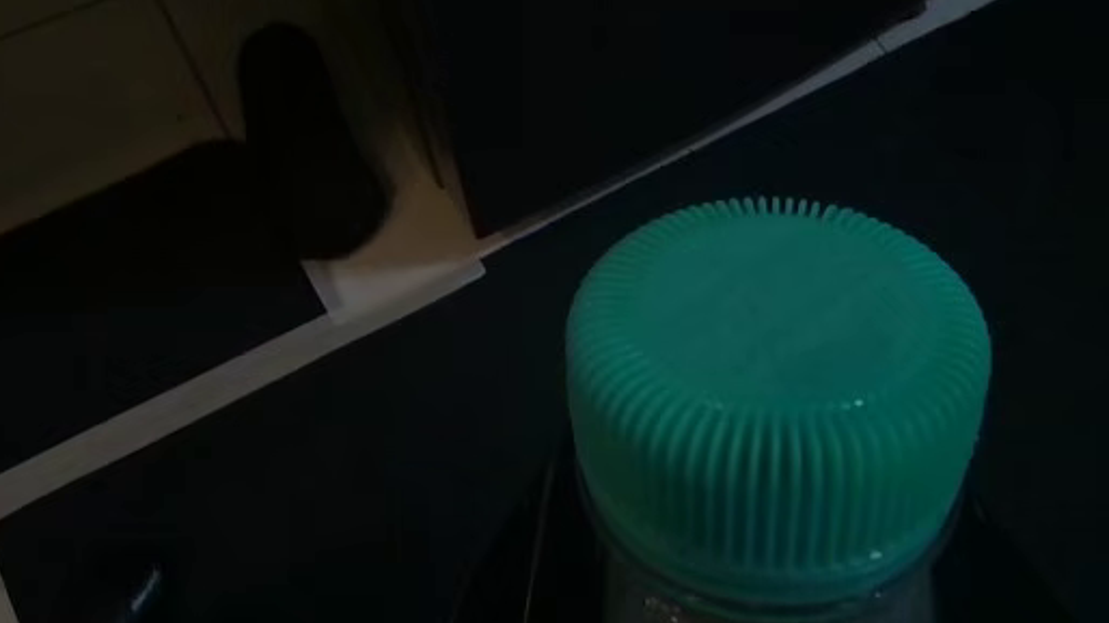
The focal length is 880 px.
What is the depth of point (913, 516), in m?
0.07
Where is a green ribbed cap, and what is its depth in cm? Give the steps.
Position in the image: (773, 395)
Opposite edges: (570, 403), (982, 403)
Apparent span = 982 - 570 = 412 px
Real span ~ 3.2 cm
Distance from the camera = focal length * real span / apparent span = 880 * 3.2 / 412 = 6.8 cm
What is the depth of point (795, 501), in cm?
6.1
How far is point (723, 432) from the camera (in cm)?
6.1
